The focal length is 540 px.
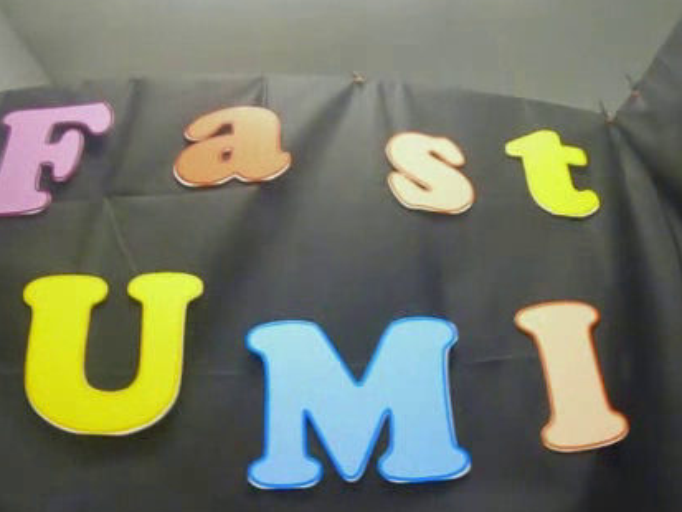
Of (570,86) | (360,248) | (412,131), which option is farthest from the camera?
(570,86)

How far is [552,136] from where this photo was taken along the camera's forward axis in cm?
121.7

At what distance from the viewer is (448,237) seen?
3.325 ft

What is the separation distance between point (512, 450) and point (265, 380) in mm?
419

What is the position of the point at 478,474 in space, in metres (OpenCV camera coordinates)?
(0.218, 0.380, 0.756)

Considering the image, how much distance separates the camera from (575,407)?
0.818 metres

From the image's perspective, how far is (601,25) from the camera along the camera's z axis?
5.157 ft

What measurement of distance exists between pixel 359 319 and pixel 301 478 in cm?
31.3

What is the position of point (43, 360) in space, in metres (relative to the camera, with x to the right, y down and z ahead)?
(-0.502, 0.180, 0.801)

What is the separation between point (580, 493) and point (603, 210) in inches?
27.03

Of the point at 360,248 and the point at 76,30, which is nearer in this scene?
the point at 360,248

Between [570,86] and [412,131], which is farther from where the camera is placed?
[570,86]

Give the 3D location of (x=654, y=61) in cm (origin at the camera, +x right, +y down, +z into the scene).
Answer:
(78.8, -62.6, 115.0)

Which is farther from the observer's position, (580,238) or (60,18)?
(60,18)

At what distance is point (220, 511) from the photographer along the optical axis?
0.699m

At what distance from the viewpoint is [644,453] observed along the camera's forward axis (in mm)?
781

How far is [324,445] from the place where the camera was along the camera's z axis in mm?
768

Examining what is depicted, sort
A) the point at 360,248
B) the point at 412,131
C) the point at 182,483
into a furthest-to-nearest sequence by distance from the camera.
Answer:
the point at 412,131 → the point at 360,248 → the point at 182,483

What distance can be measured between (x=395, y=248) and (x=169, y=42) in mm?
1377

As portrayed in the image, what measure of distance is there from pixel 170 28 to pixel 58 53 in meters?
0.511

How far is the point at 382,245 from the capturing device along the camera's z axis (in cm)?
98.9

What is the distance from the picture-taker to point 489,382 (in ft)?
2.771

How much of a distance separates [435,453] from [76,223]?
81.3 centimetres
